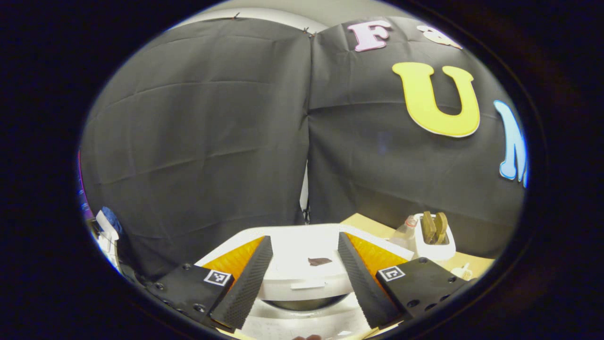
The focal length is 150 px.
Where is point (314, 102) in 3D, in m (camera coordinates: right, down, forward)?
(0.052, -0.369, 0.623)

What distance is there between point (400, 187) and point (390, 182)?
0.041 m

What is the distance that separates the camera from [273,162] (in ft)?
1.889

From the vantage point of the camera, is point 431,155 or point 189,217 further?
point 189,217

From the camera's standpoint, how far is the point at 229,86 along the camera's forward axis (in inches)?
16.26

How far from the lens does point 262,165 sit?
21.89 inches

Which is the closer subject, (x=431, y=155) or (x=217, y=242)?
(x=431, y=155)

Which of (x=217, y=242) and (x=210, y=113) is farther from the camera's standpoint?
(x=217, y=242)

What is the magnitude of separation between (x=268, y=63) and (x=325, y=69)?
256 mm

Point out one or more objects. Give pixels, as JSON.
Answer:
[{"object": "white rice cooker", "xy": [302, 321]}, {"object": "small bottle", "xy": [409, 232]}, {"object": "white chopstick holder", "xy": [434, 245]}, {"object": "dark pot", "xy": [306, 303]}]

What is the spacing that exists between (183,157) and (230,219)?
1.069ft

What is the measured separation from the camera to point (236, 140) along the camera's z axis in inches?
19.16

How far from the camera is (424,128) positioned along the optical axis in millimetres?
319

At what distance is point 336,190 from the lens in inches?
25.37

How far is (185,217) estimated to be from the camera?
16.66 inches

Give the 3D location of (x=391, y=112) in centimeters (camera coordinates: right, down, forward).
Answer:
(29.0, -22.7, 39.3)

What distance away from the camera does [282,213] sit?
0.643m

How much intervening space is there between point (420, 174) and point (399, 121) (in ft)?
0.660
